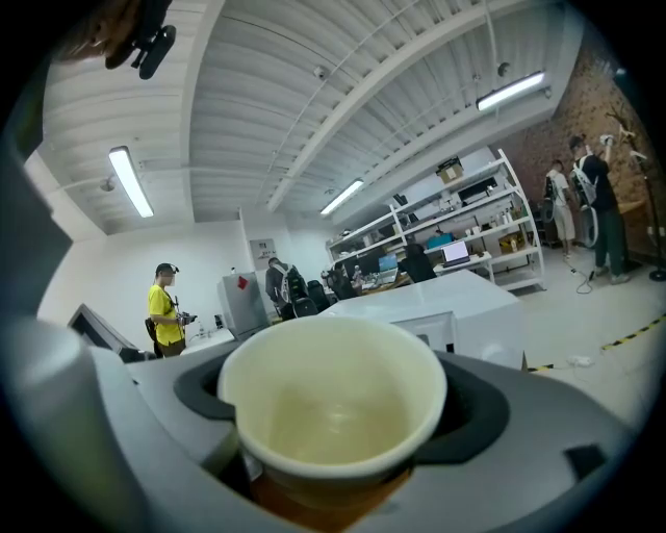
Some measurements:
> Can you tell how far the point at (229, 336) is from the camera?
roughly 1.6 m
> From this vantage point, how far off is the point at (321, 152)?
roughly 2.1 m
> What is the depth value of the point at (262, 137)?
roughly 1.5 m
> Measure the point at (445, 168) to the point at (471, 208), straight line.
roughly 0.7 m
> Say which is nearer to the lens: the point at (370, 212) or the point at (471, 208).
the point at (471, 208)
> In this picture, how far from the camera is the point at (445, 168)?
roughly 1.9 m
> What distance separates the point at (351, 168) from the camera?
roughly 2.7 m
